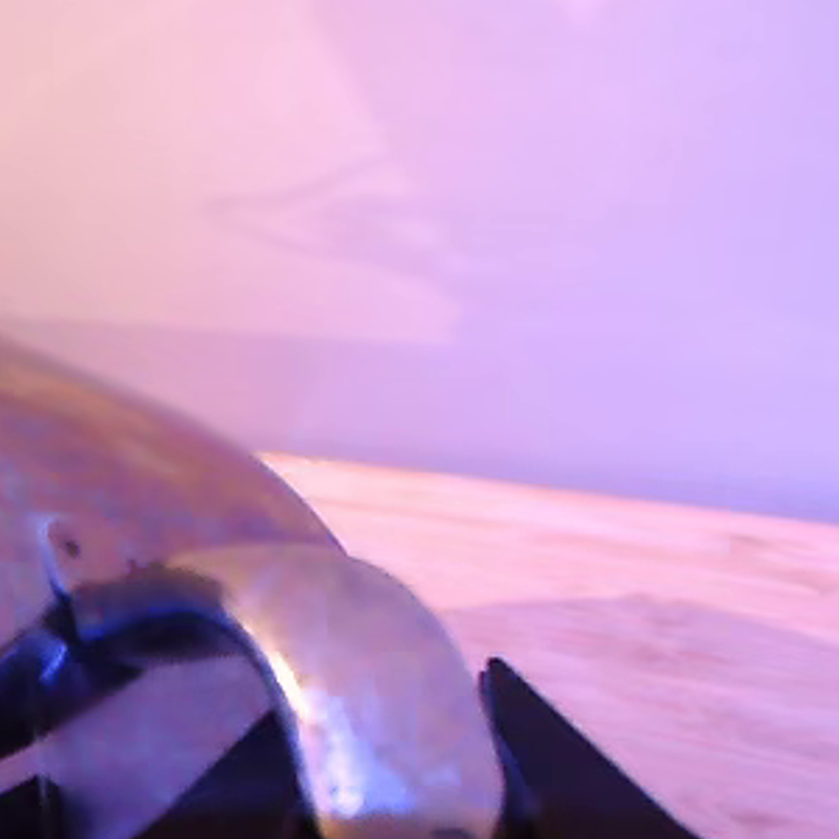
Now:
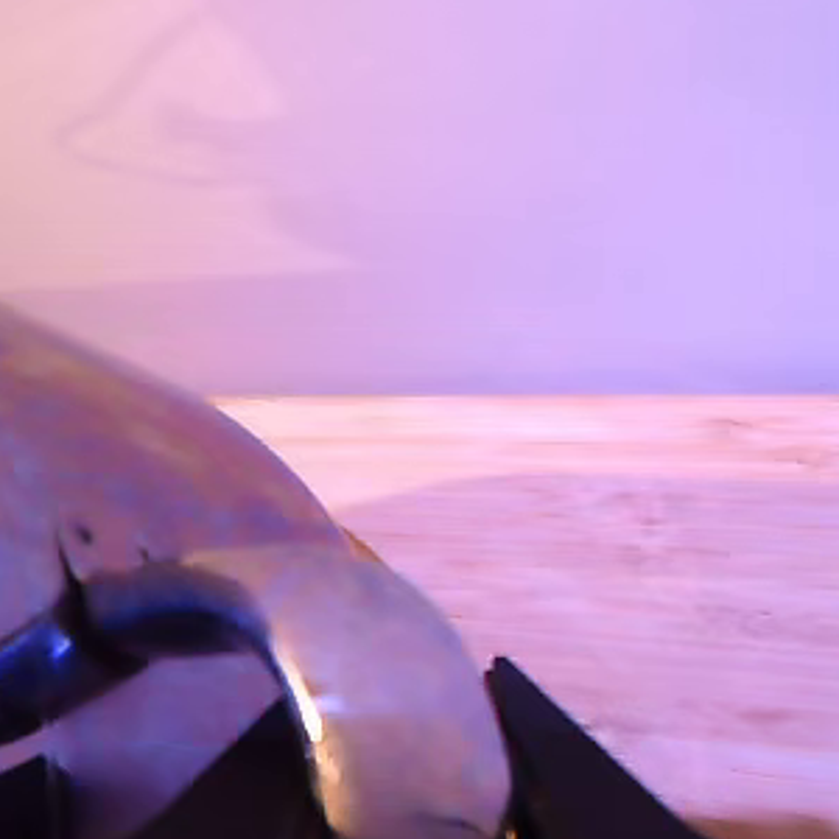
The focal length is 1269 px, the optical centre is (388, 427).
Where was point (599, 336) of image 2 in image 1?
[615, 439]
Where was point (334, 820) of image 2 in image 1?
moved
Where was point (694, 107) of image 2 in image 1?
[734, 240]
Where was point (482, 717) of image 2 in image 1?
on the gripper
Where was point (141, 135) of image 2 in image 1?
[207, 197]
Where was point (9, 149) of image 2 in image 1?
[78, 193]
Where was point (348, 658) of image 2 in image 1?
moved
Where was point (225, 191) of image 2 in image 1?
[279, 259]
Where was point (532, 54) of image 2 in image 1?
[590, 172]
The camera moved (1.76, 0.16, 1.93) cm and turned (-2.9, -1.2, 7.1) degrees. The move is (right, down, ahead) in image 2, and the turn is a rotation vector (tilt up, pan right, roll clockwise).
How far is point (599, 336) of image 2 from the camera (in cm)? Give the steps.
Same point in image 1: (615, 439)
Lens distortion: small
Without the rotation = (615, 439) rotated by (2.9, 1.2, -7.1) degrees = (639, 345)
Shift in x = 639 - 599 = 40 px
Pixels from centre = 639 - 388 = 251 px
Depth = (focal length * move right - pixels from centre * move ahead) / shift = (1269 * 1.76 - 251 * 1.93) / 40 = (2233.44 - 484.43) / 40 = 1749.01 / 40 = 43.7 cm
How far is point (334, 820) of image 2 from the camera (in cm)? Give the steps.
Same point in image 1: it moved, so can't triangulate
Depth: about 9.3 cm
